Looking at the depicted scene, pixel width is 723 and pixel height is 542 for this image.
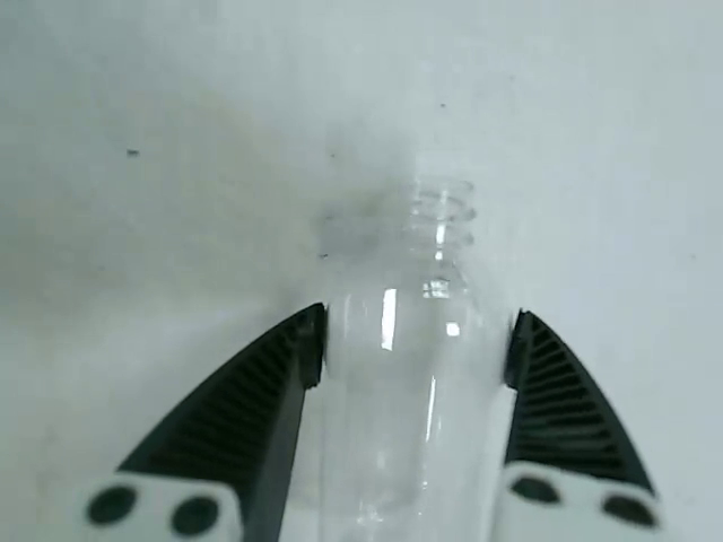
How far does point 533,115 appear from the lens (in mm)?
132

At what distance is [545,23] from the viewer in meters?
0.126

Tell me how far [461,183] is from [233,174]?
0.188ft

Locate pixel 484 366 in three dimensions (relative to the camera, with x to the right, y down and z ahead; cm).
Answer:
(3.2, 2.7, 14.5)

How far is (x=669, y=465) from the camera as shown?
17.3 centimetres

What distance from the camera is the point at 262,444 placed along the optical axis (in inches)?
3.57

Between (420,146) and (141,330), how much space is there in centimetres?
8.4

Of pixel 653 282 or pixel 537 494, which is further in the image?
pixel 653 282

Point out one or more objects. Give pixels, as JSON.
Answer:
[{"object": "uncapped clear bottle", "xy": [411, 430]}]

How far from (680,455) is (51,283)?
19.6 cm

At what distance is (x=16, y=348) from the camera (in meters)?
0.124

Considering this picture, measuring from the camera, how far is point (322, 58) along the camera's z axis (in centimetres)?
12.0

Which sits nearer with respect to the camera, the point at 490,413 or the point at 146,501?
the point at 146,501

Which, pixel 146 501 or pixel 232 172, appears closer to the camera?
pixel 146 501

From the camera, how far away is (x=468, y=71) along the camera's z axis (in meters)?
0.126

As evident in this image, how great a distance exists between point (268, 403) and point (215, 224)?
48mm

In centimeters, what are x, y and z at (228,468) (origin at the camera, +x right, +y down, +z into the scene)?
(-2.4, 3.3, 8.5)

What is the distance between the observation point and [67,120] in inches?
4.45
